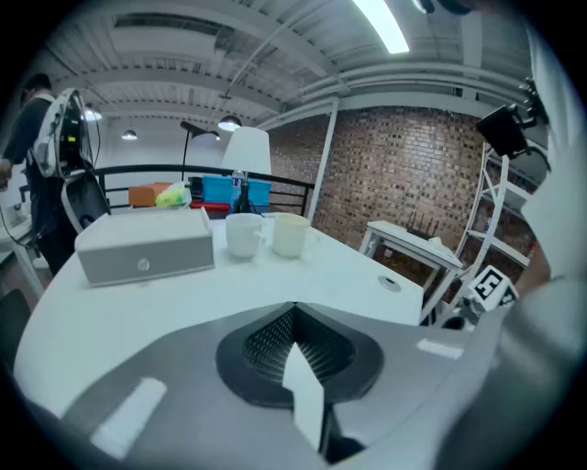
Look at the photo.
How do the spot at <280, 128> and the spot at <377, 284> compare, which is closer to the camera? the spot at <377, 284>
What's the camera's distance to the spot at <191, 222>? about 0.8ft
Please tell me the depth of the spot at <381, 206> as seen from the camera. about 5.5ft
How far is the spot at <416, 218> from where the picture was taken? about 4.5ft
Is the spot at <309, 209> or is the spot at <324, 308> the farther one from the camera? the spot at <309, 209>
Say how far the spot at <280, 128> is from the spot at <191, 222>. about 13.1ft
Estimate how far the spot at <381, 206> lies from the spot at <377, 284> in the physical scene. about 5.9ft
